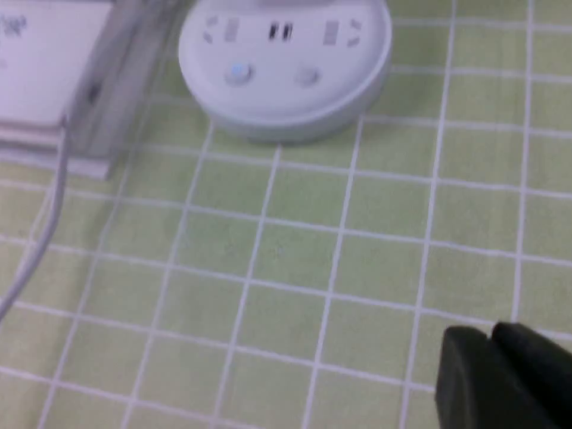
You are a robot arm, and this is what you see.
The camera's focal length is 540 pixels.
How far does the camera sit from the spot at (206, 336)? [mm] 310 millimeters
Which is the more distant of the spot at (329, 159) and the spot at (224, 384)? the spot at (329, 159)
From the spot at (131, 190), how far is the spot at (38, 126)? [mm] 71 millimeters
